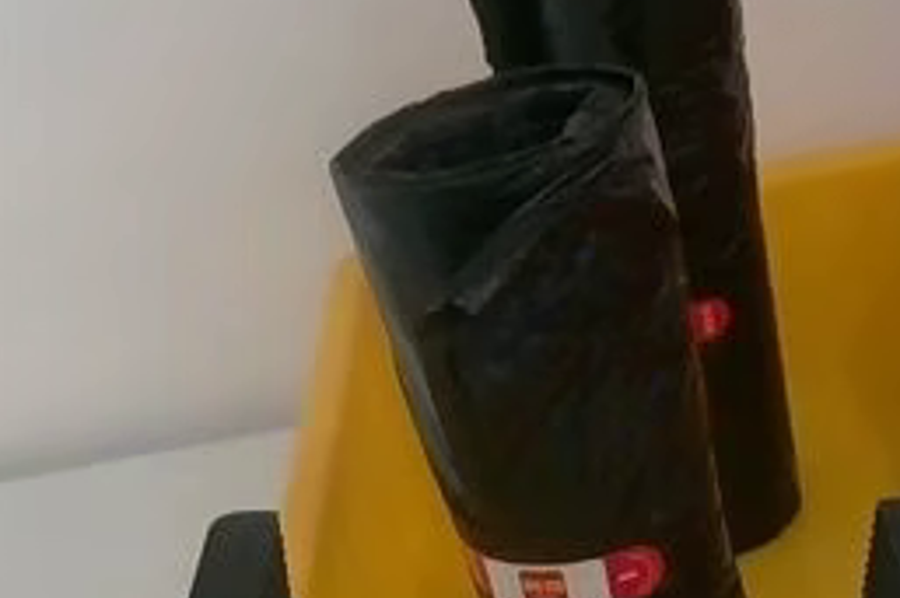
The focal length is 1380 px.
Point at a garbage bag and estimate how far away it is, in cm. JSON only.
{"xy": [513, 222], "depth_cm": 18.4}
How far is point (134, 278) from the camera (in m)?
0.426
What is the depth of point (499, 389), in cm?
19.7
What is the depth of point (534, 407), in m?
0.199
